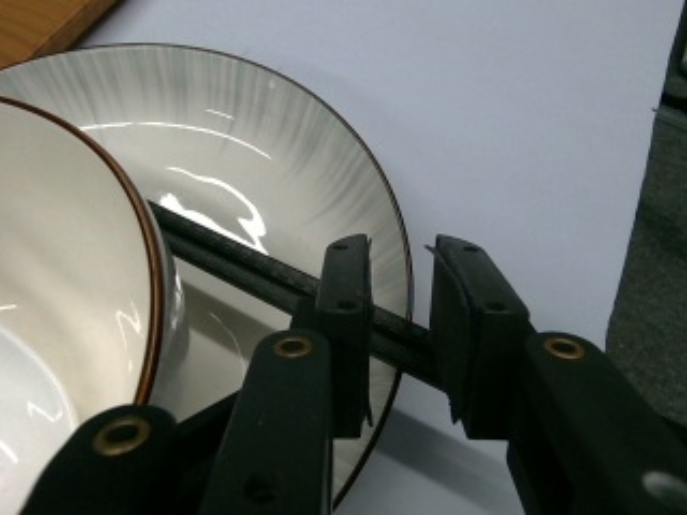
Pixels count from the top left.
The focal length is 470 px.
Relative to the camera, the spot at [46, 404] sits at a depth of 12 cm.
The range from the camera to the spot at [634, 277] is 81 cm.
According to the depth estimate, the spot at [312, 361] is 7 cm from the camera.
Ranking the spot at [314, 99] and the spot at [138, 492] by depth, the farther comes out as the spot at [314, 99].
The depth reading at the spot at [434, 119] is 19 cm.
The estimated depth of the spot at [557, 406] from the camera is 6 cm.
